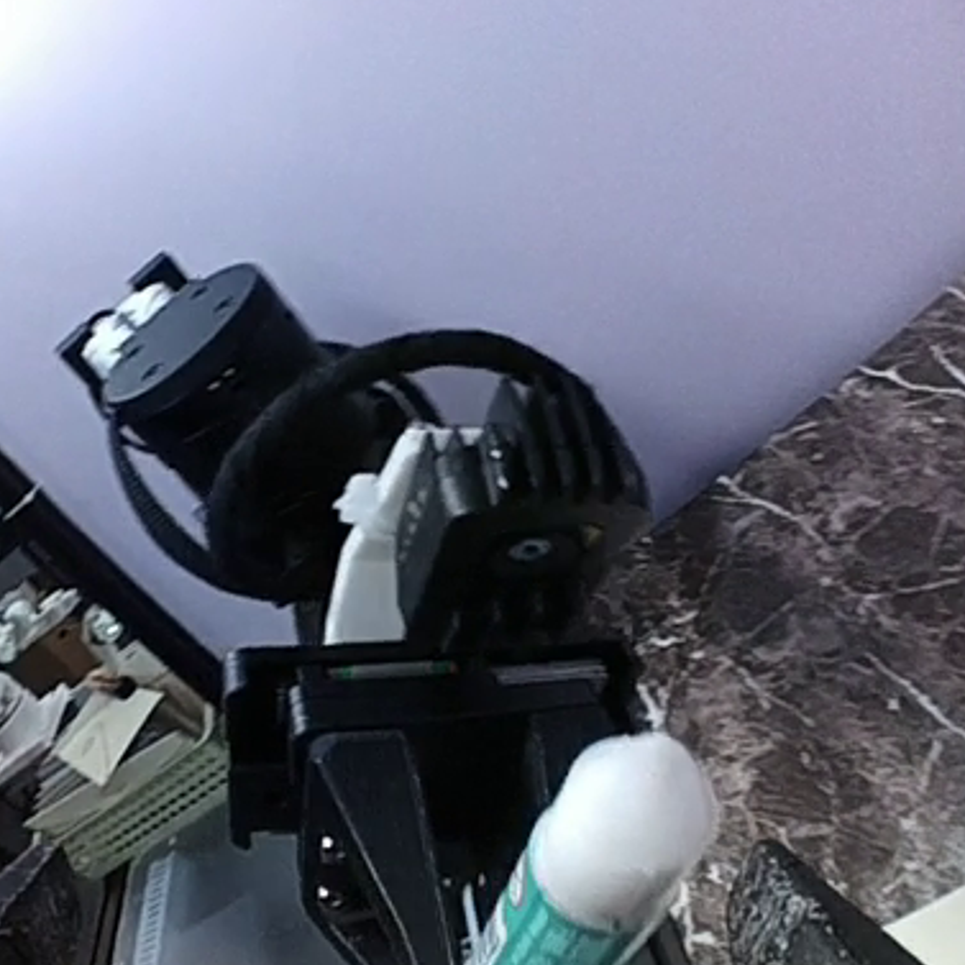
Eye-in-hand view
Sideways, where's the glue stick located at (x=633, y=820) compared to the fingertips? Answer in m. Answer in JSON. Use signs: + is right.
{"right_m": 0.029}
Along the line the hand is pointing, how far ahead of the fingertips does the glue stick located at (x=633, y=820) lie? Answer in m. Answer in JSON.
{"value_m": 0.009}
